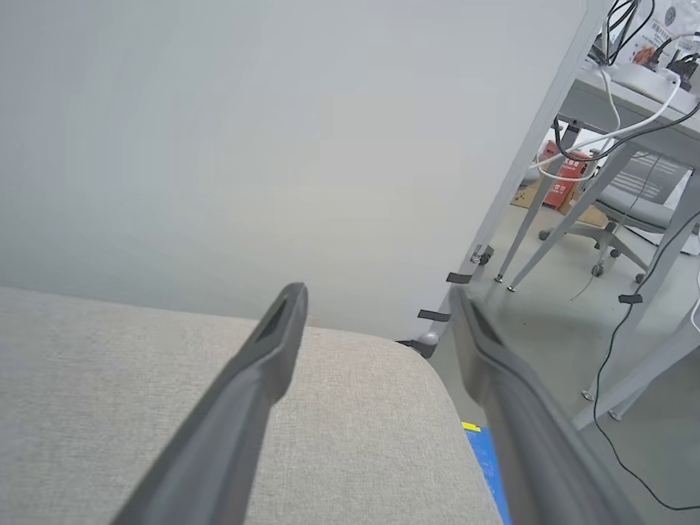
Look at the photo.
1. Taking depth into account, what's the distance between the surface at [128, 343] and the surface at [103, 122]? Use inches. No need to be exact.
approximately 12 in
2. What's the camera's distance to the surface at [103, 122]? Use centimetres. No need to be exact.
approximately 48 cm
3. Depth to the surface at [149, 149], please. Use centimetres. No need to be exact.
approximately 50 cm
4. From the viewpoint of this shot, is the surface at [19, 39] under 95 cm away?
yes
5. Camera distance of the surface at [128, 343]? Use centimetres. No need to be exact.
approximately 35 cm
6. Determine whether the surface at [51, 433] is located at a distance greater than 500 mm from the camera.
no
